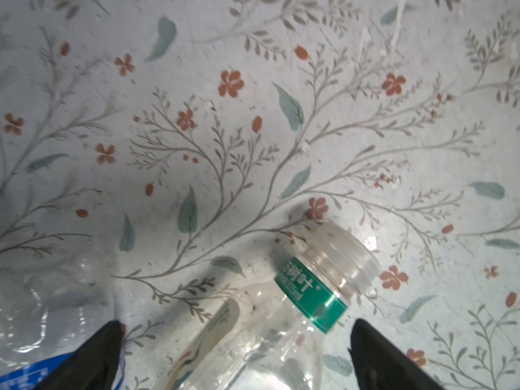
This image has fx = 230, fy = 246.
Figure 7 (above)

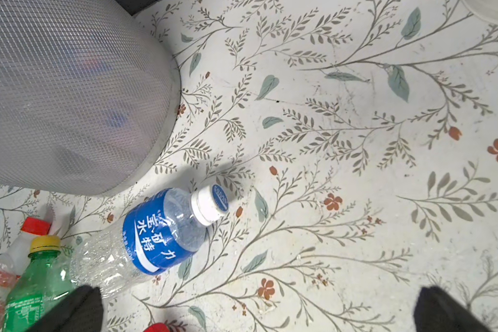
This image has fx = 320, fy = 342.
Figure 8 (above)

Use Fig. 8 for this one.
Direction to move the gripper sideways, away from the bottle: right.
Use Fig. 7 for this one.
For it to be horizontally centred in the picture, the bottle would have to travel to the right.
